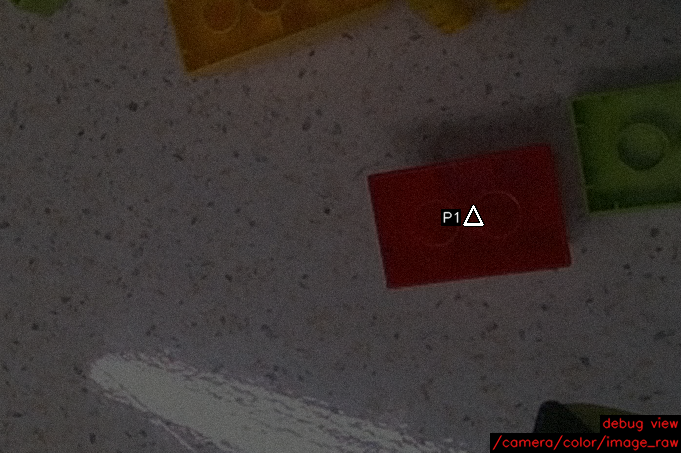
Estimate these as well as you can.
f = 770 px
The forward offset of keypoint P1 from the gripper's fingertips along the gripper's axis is 10.6 centimeters.
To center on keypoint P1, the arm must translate right.
